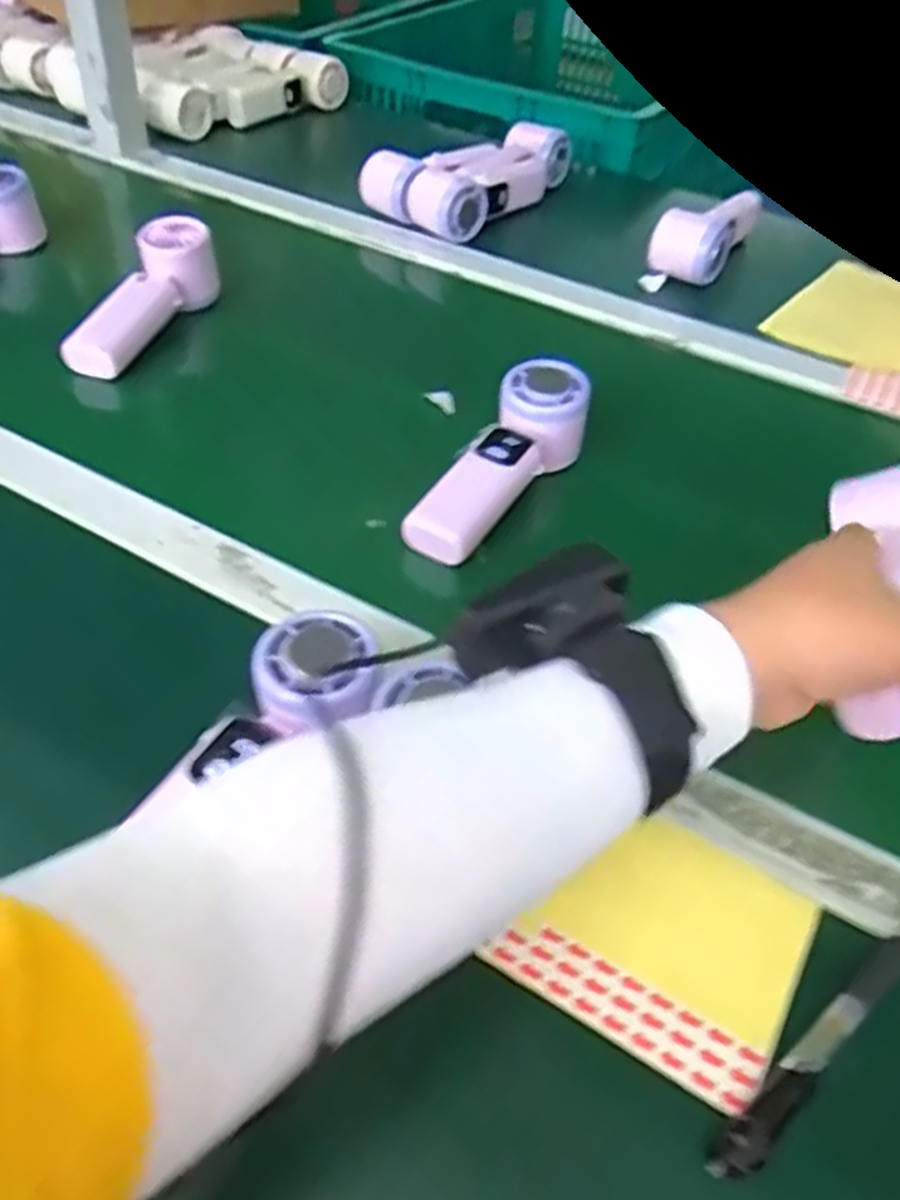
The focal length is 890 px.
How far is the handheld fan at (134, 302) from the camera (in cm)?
69.6
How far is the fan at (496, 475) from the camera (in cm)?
57.6
